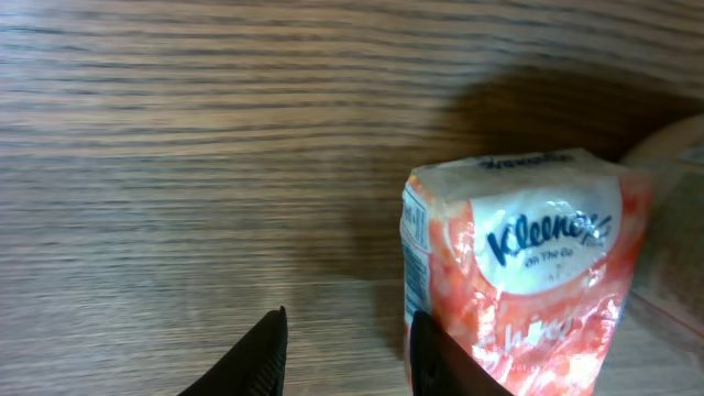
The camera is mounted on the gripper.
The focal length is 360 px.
Operator: The gripper should point straight at the orange-and-white Kleenex tissue pack at (517, 264). How far must it move in each in-plane direction, in centimeters? Use a full sentence.
Robot: Relative to where the gripper currently aims, the orange-and-white Kleenex tissue pack at (517, 264) lies 3.8 cm right and 2.5 cm up.
Operator: How much distance separates the camera from the orange-and-white Kleenex tissue pack at (517, 264), in centimeters? Use a full sentence.
Robot: Looking through the camera, the orange-and-white Kleenex tissue pack at (517, 264) is about 7.9 cm away.
